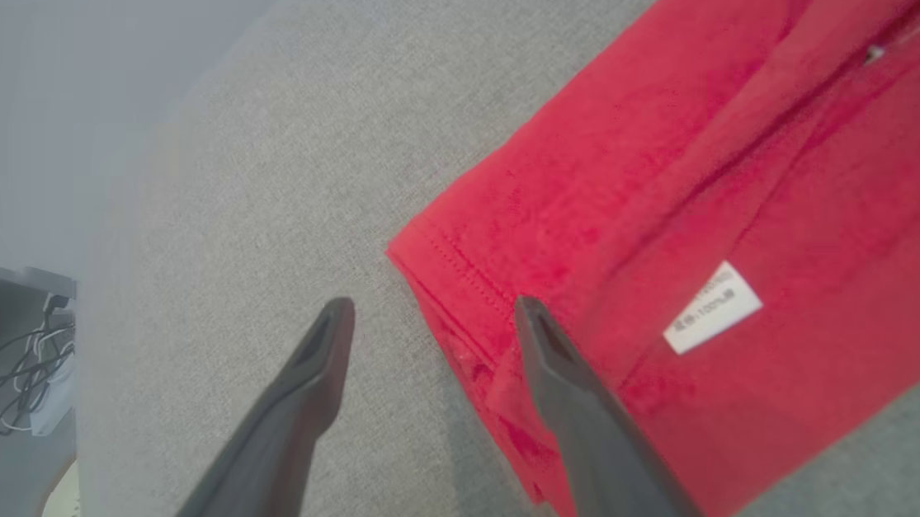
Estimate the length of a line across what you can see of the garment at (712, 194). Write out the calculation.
True size: about 13.2 cm
Opposite edges: (608, 47), (869, 416)
Size in pixels = sqrt((869 - 608)^2 + (416 - 47)^2) = 452 px
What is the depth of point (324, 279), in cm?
17.5
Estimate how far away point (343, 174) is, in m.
0.188
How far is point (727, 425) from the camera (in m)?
0.106
